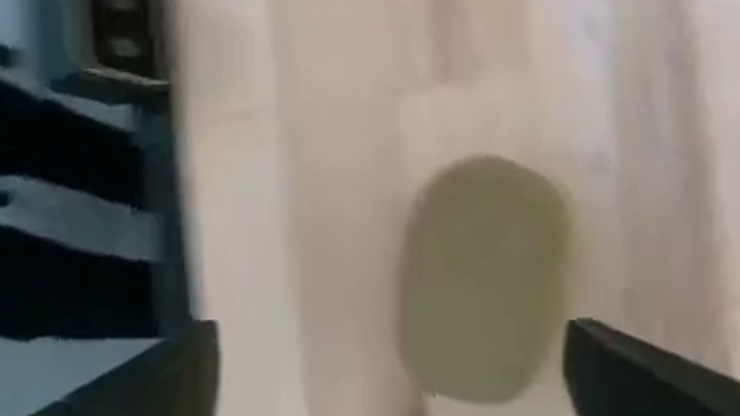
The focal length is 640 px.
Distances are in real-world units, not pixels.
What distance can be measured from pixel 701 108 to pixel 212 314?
186mm

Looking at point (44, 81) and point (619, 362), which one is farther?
point (44, 81)

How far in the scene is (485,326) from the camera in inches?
6.82

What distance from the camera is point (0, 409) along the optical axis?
139.6 cm

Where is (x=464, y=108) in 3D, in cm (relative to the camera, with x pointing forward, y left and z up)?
(21.7, -3.1, 3.3)

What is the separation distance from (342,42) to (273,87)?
0.104ft

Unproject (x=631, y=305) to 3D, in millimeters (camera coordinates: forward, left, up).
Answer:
(198, -80, -30)

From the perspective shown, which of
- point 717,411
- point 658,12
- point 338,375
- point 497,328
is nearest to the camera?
point 717,411

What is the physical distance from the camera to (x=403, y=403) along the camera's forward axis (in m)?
0.224

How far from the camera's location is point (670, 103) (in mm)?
196

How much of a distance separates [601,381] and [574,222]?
0.116 metres

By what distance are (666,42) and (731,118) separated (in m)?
0.029

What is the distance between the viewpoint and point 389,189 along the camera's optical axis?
0.742 ft

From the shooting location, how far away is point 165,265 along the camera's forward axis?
0.856ft

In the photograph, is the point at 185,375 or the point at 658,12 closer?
the point at 185,375

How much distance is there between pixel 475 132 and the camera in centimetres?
21.6

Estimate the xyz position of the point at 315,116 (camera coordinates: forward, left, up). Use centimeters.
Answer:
(23.6, 2.1, 3.4)

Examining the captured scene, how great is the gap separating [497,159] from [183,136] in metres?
0.137

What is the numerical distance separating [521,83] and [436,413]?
115 millimetres

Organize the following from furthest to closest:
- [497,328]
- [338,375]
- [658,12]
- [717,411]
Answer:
[338,375], [658,12], [497,328], [717,411]

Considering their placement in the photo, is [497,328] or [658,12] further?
[658,12]

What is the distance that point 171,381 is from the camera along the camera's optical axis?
7.9 cm

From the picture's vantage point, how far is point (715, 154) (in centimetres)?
19.1
